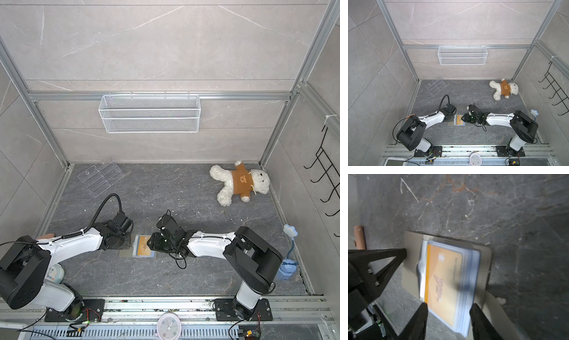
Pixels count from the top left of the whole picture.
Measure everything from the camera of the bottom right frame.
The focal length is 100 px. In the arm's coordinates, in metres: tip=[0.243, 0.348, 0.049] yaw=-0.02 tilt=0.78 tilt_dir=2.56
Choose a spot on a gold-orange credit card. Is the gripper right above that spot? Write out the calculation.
Gold-orange credit card: pixel (443, 277)
Spot straight below the gripper: (463, 298)
Gap right in the image ≈ -0.026 m
Gap up in the image ≈ 0.016 m
Image right, in the arm's axes = (cos(yaw), sin(yaw)) = (cos(-0.02), sin(-0.02)) = (1.000, -0.020)
Image up, in the arm's axes = (-sin(yaw), cos(yaw)) = (0.020, 1.000)
Move = gap right × image right + gap up × image up = -0.026 × (1.000, -0.020) + 0.016 × (0.020, 1.000) = (-0.026, 0.017) m
Goal = tip + move = (0.243, 0.348) + (-0.026, 0.017) = (0.217, 0.365) m
Distance to move = √((-0.026)² + 0.017²) = 0.031 m
Lined up (within 0.02 m)? 0.031 ≥ 0.02, so no
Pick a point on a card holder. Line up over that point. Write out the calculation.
Card holder: pixel (411, 269)
Spot straight below the gripper: (463, 298)
Gap right in the image ≈ -0.118 m
Gap up in the image ≈ 0.009 m
Image right, in the arm's axes = (cos(yaw), sin(yaw)) = (cos(-0.02), sin(-0.02)) = (1.000, -0.020)
Image up, in the arm's axes = (-sin(yaw), cos(yaw)) = (0.020, 1.000)
Move = gap right × image right + gap up × image up = -0.118 × (1.000, -0.020) + 0.009 × (0.020, 1.000) = (-0.118, 0.011) m
Goal = tip + move = (0.243, 0.348) + (-0.118, 0.011) = (0.125, 0.359) m
Distance to move = √((-0.118)² + 0.011²) = 0.119 m
Lined up already (within 0.02 m)? 0.119 ≥ 0.02, so no
